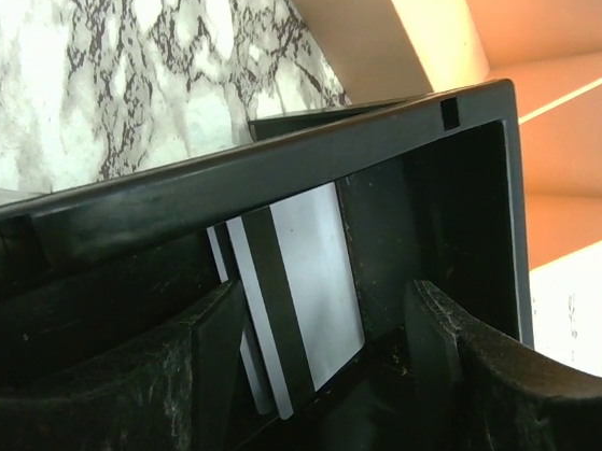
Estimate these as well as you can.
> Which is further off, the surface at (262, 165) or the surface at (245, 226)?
The surface at (245, 226).
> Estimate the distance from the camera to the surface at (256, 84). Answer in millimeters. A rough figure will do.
165 millimeters.
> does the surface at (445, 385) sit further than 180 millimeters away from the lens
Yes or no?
No.
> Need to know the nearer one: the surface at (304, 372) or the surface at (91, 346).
The surface at (91, 346).
